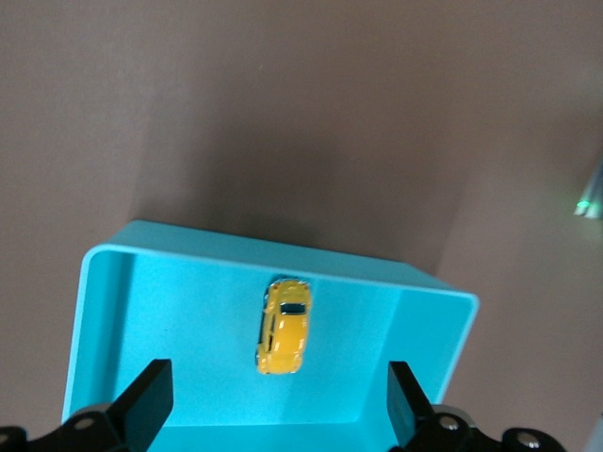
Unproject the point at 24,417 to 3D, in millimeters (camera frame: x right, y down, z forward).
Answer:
(-259, 173, 335)

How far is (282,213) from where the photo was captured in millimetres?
355

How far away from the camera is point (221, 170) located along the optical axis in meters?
0.327

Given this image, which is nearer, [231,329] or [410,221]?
[231,329]

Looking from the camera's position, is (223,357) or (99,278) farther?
(223,357)

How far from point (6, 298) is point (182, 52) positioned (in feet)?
0.826

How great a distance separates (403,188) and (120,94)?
0.915 ft

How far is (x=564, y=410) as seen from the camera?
59.4 cm

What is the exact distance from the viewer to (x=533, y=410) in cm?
56.9

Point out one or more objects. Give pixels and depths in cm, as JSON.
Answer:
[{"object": "car", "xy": [284, 325], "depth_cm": 35.3}]

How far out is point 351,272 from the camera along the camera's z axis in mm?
304

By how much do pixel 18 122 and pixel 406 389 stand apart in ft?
1.052

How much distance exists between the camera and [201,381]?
0.379 metres

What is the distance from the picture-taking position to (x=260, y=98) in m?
0.320

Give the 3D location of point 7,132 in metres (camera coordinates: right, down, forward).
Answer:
(-0.223, -0.073, 0.272)

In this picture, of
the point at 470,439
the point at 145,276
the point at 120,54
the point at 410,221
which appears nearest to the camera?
the point at 470,439

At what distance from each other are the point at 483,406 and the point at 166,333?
0.462 meters

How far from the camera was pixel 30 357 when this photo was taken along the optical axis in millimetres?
322
